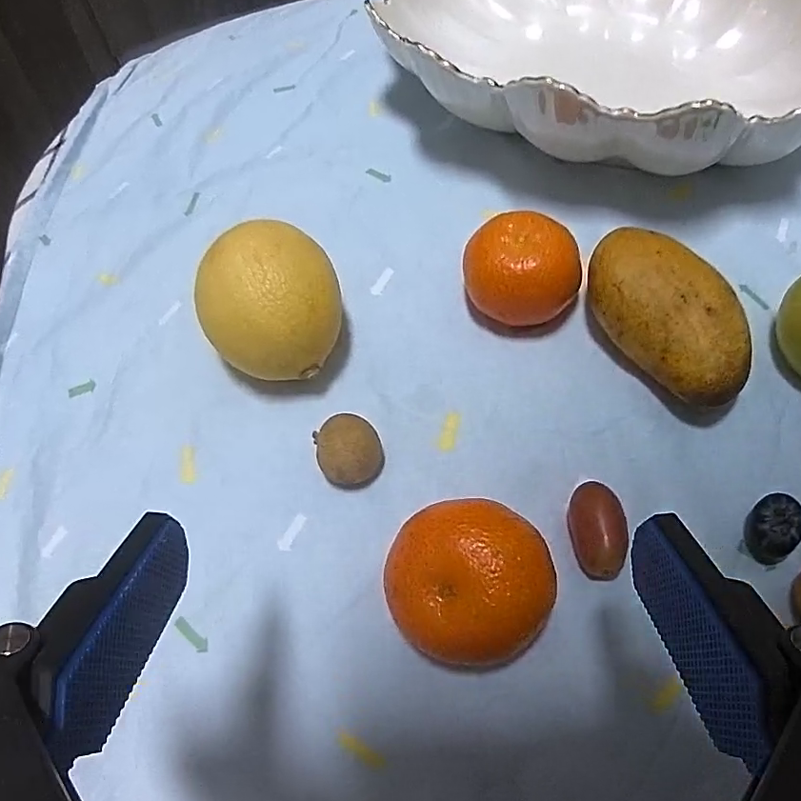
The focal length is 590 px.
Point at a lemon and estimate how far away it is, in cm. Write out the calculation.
Pixel: (265, 283)
Opposite edges: (268, 220), (268, 380)
Span in the image = 380 - 220 = 160 px
Physical span: about 5.6 cm
Distance from the camera = focal length * physical span / span in the image = 590 * 5.6 / 160 = 20.6 cm
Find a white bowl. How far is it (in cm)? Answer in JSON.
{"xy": [646, 50], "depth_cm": 32.5}
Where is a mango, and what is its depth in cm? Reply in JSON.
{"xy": [662, 305], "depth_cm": 18.6}
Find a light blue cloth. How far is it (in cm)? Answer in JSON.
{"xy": [297, 782], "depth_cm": 13.9}
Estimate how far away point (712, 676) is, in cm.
7.1
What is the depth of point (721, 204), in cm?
24.7
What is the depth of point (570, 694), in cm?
14.7
